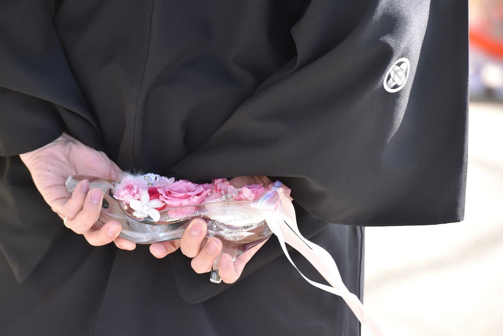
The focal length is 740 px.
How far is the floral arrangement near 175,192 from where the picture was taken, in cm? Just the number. 76.7
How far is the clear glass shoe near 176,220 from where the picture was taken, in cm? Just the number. 77.8
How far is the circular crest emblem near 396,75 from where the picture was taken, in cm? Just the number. 72.7
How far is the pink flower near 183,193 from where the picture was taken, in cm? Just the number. 76.5
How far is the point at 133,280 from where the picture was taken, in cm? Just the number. 80.2
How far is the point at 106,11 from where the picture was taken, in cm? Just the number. 78.9
